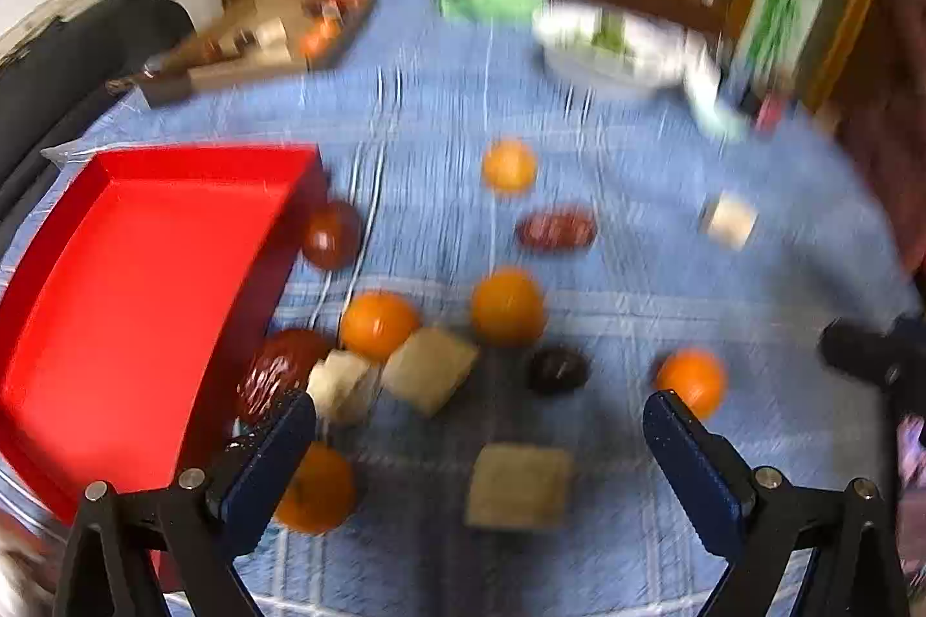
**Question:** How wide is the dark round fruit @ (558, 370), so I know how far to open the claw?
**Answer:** Around 0.026 m.

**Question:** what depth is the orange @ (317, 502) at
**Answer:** Around 0.112 m.

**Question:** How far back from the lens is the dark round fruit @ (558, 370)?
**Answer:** Around 0.159 m.

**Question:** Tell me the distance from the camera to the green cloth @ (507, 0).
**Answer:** Around 0.446 m.

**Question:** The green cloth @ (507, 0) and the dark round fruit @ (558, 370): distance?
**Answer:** Around 0.505 m.

